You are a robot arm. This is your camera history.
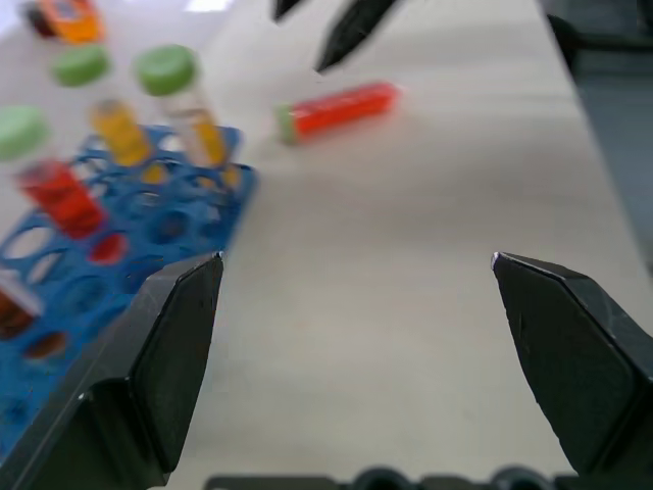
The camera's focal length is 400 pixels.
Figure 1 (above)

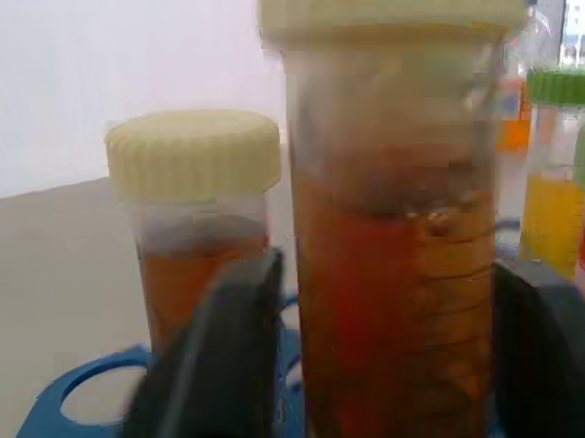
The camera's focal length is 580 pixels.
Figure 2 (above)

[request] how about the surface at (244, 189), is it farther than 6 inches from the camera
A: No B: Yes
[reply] A
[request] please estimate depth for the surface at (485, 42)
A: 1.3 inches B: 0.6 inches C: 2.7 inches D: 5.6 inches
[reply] C
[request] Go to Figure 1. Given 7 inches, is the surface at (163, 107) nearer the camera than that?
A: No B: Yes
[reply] A
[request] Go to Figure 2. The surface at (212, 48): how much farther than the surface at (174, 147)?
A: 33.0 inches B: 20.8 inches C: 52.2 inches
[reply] B
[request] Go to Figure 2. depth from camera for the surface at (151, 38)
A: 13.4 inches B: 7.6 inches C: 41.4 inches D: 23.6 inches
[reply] D
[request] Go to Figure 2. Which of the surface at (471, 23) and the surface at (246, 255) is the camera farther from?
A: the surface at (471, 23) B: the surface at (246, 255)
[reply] B
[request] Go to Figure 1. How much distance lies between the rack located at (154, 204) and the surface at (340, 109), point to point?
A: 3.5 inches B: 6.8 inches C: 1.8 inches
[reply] B
